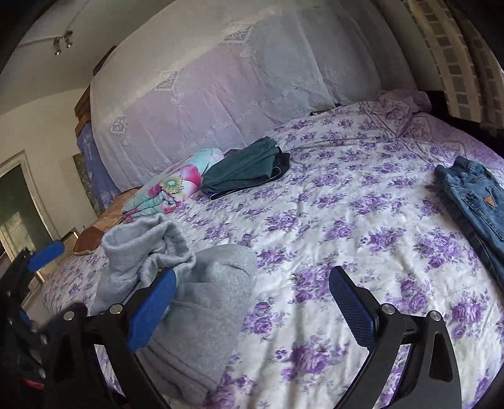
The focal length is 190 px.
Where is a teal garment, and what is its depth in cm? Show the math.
Pixel: (249, 168)
Endpoints: (203, 192), (278, 151)
Apparent size = sqrt((278 - 203)^2 + (192 - 151)^2) = 85 px
Physical size: about 27.1 cm
Distance = focal length * physical size / apparent size = 190 * 27.1 / 85 = 60.6 cm
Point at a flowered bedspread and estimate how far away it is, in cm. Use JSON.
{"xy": [356, 202], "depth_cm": 31.1}
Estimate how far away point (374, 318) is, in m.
0.06
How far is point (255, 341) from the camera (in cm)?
16.6
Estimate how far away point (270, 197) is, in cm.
46.3
